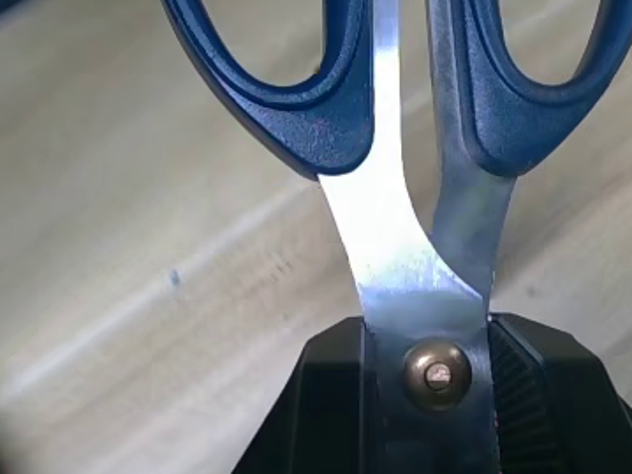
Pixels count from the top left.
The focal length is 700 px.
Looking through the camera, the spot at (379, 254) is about 0.092m away.
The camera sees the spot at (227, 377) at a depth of 0.171m.
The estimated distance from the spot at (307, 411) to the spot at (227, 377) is 0.101m.
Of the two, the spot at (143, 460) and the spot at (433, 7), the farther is the spot at (143, 460).
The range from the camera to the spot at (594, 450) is 0.065m.
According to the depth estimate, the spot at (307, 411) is 0.073m from the camera.
